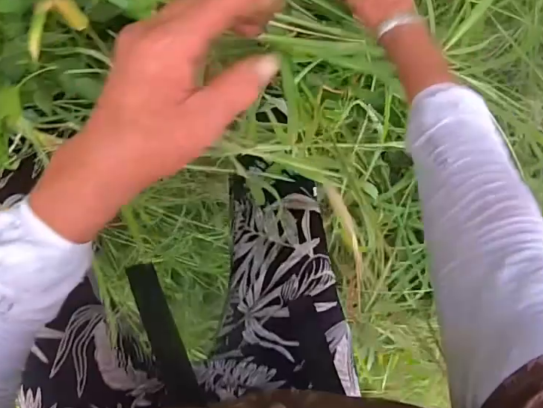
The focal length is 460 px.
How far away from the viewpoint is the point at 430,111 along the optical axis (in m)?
0.33

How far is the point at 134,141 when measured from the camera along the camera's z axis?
21.5cm

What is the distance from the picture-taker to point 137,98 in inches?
8.23

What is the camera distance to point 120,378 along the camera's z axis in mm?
449

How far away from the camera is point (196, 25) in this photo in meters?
0.21

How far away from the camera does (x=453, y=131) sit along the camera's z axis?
0.32 meters

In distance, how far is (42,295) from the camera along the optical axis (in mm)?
233

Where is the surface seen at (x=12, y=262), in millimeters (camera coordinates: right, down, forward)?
(-140, 36, 220)

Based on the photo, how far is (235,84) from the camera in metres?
0.22

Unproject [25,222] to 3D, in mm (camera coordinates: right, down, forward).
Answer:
(-135, 13, 226)

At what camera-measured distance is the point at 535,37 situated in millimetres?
544

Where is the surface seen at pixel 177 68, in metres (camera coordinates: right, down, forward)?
(-0.045, -0.065, 0.209)
